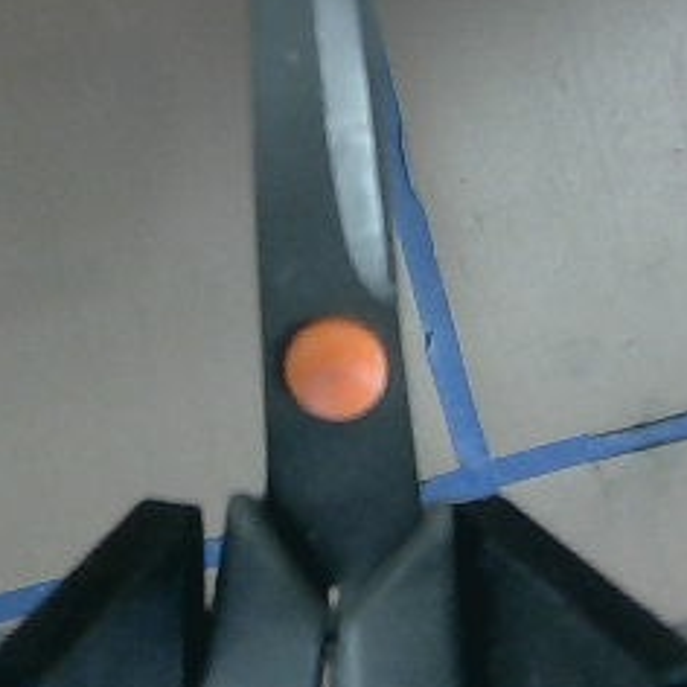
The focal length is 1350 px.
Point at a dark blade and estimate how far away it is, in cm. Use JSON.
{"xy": [342, 478], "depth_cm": 13.1}
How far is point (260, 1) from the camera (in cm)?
13.2
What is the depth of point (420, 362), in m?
0.427
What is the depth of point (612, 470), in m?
0.429
